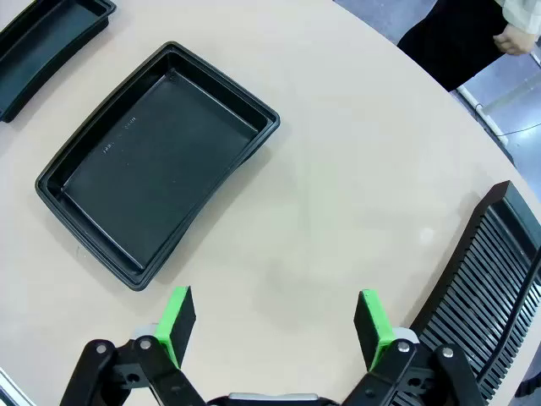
Q1. Depth reading at the spot at 216,160 in centimeters?
A1. 26.7cm

Q2. Under 20cm from the camera, the spot at 445,162?
A2. nope

Q3. I want the one farther from the camera, the spot at 68,267 or the spot at 131,20.
A3. the spot at 131,20

Q4. Which is closest to the camera between the spot at 505,261 and the spot at 135,255?
A4. the spot at 135,255

